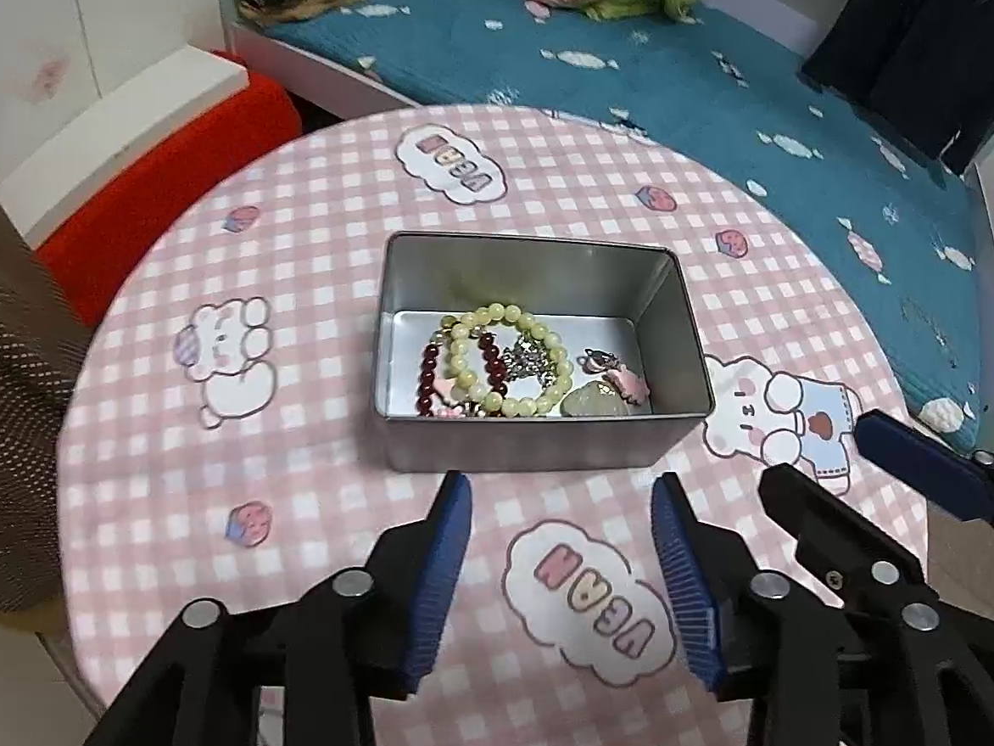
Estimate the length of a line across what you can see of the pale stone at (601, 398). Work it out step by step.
Real span ≈ 3.2 cm
Opposite edges: (564, 398), (622, 398)
Span in pixels = 622 - 564 = 58 px
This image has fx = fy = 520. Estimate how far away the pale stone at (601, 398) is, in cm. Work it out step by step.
Distance from the camera = focal length × real span / span in pixels = 520 × 3.2 / 58 = 28.7 cm
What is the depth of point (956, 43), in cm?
87.6
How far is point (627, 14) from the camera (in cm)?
119.8
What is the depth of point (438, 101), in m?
0.851
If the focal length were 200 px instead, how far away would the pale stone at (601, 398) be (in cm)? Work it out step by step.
Distance from the camera = focal length × real span / span in pixels = 200 × 3.2 / 58 = 11.0 cm
